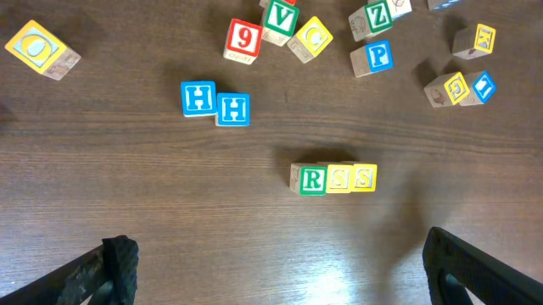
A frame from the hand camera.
i need the depth for the yellow-faced cube located at x=362, y=183

Roughly 30.5 cm

which way to nudge the arm for the yellow cube located at x=35, y=45, left or right

Left

Along the approach vector, what's the offset from the TCP to the yellow cube located at x=35, y=45?

Roughly 15.9 cm

Which way is the yellow-faced cube located at x=362, y=183, left or right of the gripper jaws?

Right

